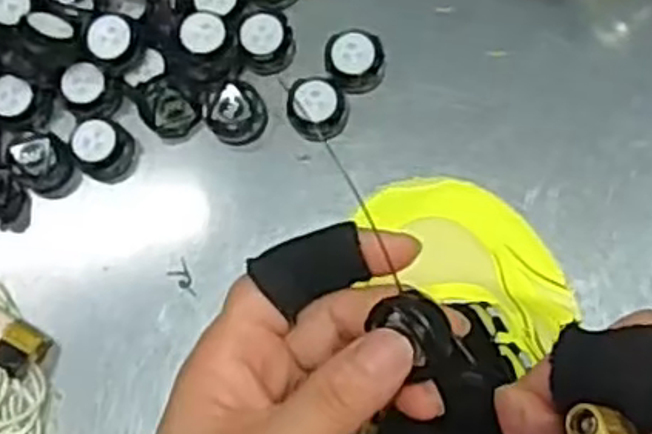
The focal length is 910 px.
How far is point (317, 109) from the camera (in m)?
0.416
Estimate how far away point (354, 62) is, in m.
0.419
